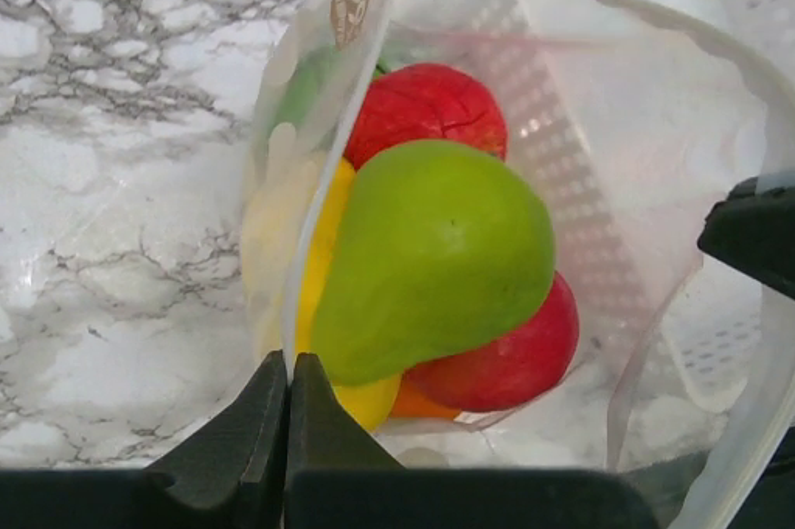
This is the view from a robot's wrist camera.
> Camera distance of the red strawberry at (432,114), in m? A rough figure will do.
roughly 0.23 metres
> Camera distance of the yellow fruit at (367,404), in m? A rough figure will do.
roughly 0.20 metres
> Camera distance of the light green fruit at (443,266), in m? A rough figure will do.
roughly 0.17 metres
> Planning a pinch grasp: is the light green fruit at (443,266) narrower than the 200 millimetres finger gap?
yes
